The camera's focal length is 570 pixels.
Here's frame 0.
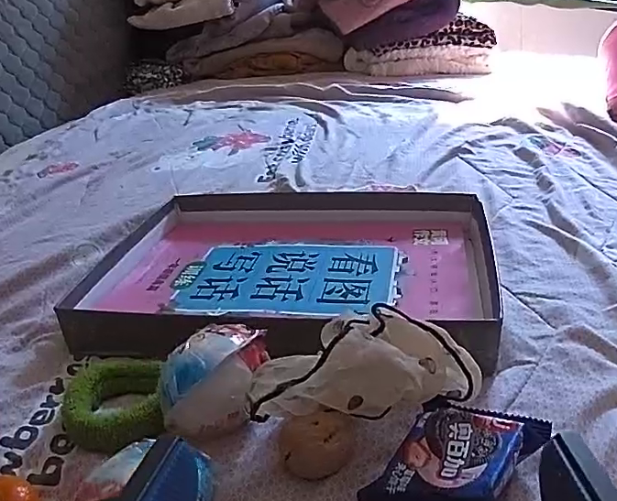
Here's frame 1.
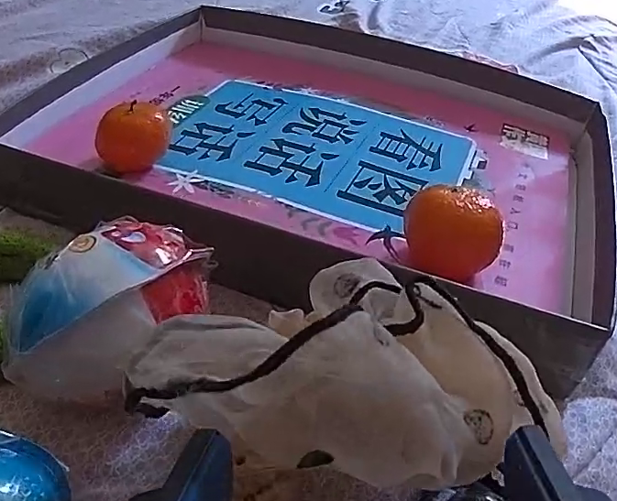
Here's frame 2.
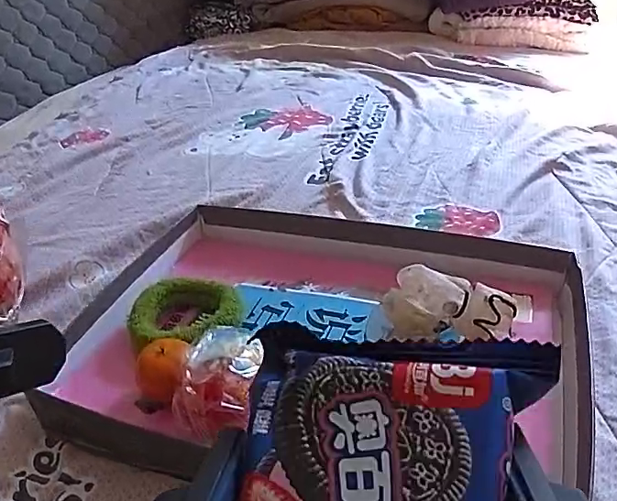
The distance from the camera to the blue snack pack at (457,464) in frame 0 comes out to two hundred twenty-five millimetres.
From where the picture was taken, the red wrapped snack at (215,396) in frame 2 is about two hundred fifty-three millimetres away.
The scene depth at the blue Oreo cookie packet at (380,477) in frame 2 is ninety-three millimetres.
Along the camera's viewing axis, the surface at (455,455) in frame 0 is two hundred thirty-one millimetres out.
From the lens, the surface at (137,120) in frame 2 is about seven hundred twenty-eight millimetres away.
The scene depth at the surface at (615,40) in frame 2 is one thousand two hundred seven millimetres.
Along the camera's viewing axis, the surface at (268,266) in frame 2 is four hundred twenty-seven millimetres out.
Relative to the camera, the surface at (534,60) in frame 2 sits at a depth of nine hundred eighty-one millimetres.
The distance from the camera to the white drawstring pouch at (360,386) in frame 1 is one hundred seven millimetres.
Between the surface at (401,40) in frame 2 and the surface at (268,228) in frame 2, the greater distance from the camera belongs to the surface at (401,40) in frame 2.
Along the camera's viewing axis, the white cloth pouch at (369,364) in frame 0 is two hundred twenty-nine millimetres out.
